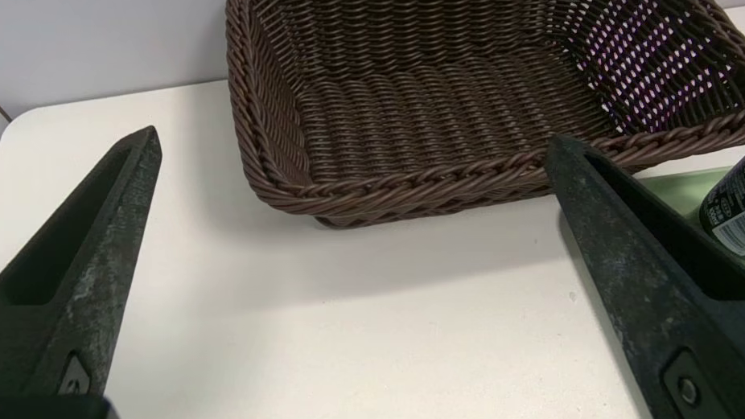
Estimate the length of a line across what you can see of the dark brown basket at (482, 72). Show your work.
True span ≈ 29.9 cm
Edge pixels: (232, 106), (740, 32)
Apparent span = sqrt((740 - 232)^2 + (106 - 32)^2) = 513 px
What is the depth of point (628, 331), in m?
0.089
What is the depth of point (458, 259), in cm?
34.1
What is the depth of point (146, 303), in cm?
34.5
